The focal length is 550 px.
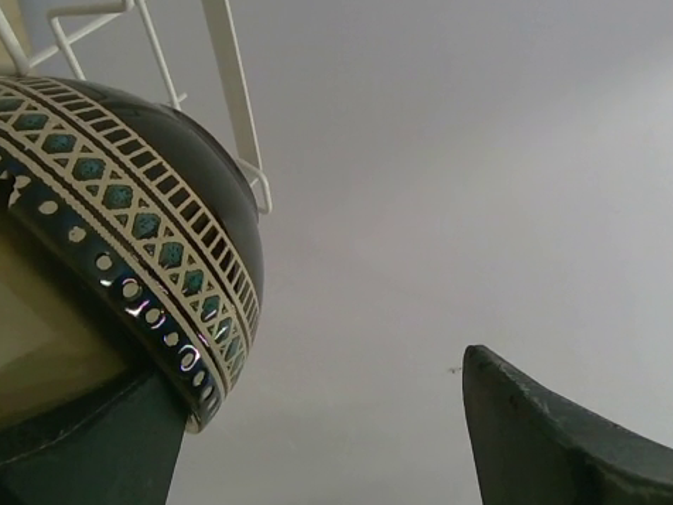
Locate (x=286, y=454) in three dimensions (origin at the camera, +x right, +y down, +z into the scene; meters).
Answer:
(-0.061, 0.245, 0.662)

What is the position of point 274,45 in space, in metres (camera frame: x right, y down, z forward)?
(-0.063, -0.213, 0.575)

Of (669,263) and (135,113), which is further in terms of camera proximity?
(669,263)

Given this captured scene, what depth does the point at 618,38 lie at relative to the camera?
59.8cm

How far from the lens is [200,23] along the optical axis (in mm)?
567

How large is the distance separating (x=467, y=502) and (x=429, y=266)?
0.320m

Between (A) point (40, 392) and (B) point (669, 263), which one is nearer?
(A) point (40, 392)

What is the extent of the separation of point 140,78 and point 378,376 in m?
0.419

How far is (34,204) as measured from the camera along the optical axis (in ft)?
0.391

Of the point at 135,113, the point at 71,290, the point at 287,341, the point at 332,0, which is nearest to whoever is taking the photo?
the point at 71,290

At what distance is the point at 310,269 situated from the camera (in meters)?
0.621

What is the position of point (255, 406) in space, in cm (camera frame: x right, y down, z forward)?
(-9.5, 18.1, 64.6)

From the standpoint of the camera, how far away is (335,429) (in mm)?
661

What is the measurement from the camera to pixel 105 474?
0.098 metres

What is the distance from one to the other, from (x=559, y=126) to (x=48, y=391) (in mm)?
610

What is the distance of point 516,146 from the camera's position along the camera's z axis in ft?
2.009

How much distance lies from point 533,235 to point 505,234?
3.5cm

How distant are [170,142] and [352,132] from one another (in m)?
0.466

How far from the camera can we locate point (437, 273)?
24.96 inches

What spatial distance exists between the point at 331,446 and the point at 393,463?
0.271 ft

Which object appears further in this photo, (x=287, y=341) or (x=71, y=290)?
(x=287, y=341)

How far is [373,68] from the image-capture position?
587mm

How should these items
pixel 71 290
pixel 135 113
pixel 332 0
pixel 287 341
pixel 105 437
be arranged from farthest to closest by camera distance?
pixel 287 341, pixel 332 0, pixel 135 113, pixel 71 290, pixel 105 437
